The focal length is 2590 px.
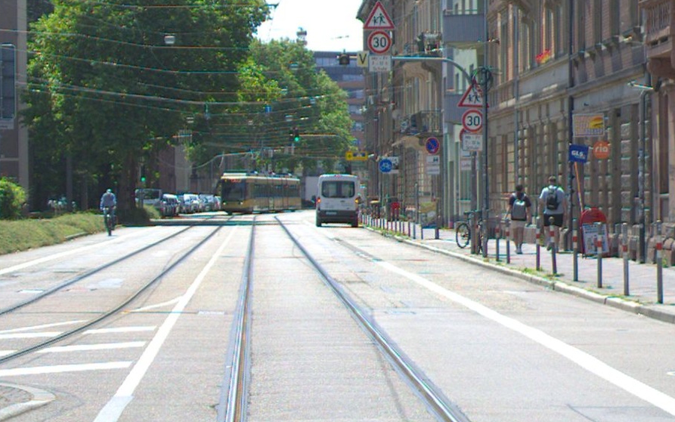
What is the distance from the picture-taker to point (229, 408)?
59.7ft

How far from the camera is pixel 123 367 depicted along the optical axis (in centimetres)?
2219

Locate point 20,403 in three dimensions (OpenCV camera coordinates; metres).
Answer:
(-2.26, 1.36, 18.58)

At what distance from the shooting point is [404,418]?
1713cm

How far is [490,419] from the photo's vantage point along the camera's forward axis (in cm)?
1697

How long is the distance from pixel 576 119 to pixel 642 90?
1398 cm

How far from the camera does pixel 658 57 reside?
54.4 meters

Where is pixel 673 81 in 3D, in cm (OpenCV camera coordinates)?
(682, -262, 5246)

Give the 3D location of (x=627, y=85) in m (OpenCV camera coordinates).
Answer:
(6.65, -2.86, 59.18)

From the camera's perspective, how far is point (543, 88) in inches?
3088

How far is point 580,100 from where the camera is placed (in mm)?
67506

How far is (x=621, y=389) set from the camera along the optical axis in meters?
20.0

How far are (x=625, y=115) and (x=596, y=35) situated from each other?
664 centimetres

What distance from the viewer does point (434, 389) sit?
1975cm
